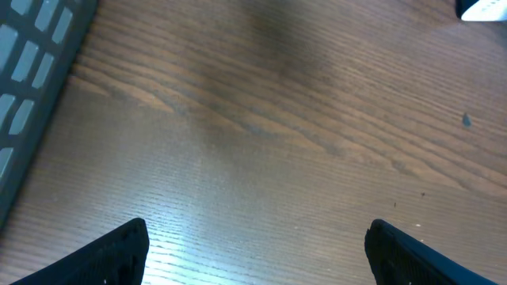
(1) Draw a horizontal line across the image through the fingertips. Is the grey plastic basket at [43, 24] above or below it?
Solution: Above.
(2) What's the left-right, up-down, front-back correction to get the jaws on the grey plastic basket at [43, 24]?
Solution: 13.8 centimetres left, 6.8 centimetres up and 11.2 centimetres forward.
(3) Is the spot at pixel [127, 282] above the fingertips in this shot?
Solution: No.
